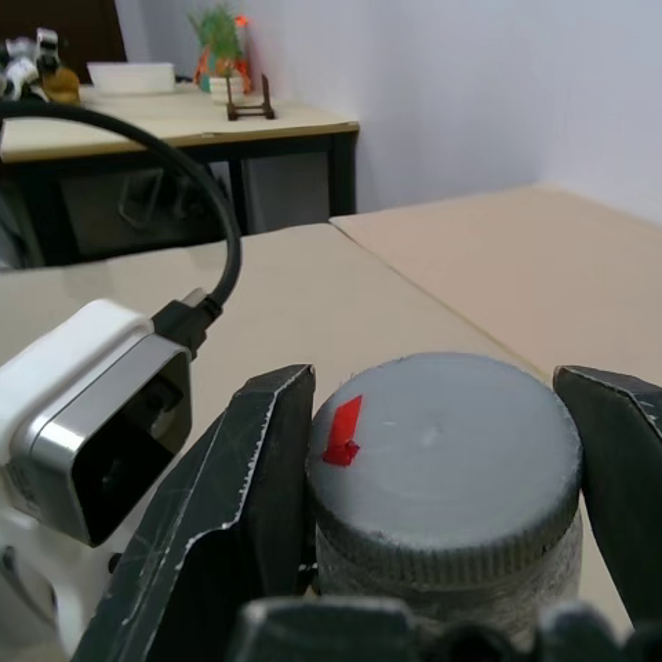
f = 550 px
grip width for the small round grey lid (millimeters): 42
